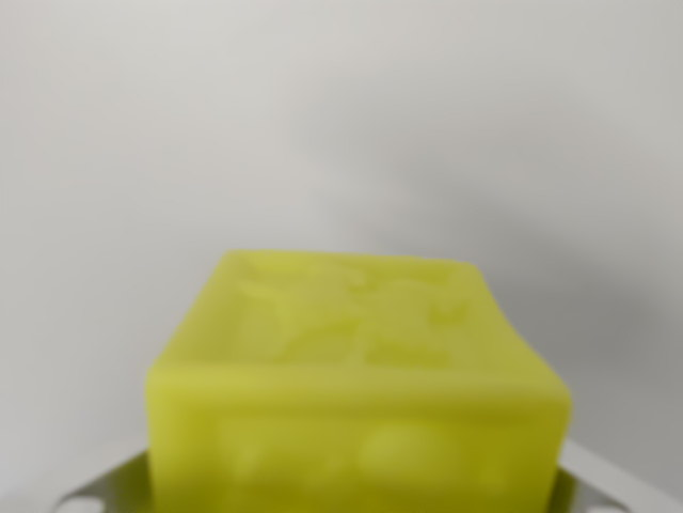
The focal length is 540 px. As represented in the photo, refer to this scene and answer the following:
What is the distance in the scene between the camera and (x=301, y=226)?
233 millimetres

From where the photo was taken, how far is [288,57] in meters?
0.214

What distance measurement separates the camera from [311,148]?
0.734 feet

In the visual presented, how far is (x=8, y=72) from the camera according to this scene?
0.702 ft

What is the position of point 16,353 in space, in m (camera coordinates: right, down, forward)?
(-0.152, 0.043, 0.248)

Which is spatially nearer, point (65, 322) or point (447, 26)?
point (447, 26)

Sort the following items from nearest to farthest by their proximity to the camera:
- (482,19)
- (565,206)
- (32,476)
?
(482,19), (565,206), (32,476)

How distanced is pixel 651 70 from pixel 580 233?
7.0 centimetres

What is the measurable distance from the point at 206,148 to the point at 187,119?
0.013 m

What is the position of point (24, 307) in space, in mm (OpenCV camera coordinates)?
(-145, 22, 242)

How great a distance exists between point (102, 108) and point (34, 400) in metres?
0.140

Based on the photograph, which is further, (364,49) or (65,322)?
(65,322)

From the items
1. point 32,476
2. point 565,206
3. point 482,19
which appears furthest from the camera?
point 32,476

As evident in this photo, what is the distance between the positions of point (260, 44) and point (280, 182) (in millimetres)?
54

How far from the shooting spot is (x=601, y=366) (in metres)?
0.254

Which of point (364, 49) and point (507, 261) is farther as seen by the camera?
point (507, 261)

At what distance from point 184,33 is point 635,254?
0.688 feet

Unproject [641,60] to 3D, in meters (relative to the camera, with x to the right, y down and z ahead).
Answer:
(0.116, -0.078, 0.216)

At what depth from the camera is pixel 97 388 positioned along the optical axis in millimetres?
254

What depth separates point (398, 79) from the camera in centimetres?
21.7

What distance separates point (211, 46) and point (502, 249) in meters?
0.146

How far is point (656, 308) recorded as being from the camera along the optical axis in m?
0.246

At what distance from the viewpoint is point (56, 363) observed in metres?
0.250
